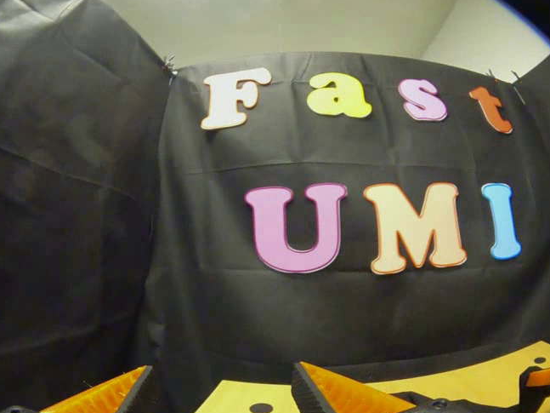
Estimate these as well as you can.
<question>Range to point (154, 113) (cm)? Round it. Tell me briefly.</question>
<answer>From where the picture was taken, point (154, 113) is about 86 centimetres away.</answer>
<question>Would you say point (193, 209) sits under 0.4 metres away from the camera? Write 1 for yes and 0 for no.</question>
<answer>0</answer>
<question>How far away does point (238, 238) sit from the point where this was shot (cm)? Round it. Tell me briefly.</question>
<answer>The depth of point (238, 238) is 83 centimetres.</answer>
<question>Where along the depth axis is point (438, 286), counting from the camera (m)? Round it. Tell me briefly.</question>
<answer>The camera sees point (438, 286) at a depth of 0.69 metres.</answer>
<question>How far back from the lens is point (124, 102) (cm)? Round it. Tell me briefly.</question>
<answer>Looking through the camera, point (124, 102) is about 66 centimetres away.</answer>
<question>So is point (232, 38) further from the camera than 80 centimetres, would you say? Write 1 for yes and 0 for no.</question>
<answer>1</answer>
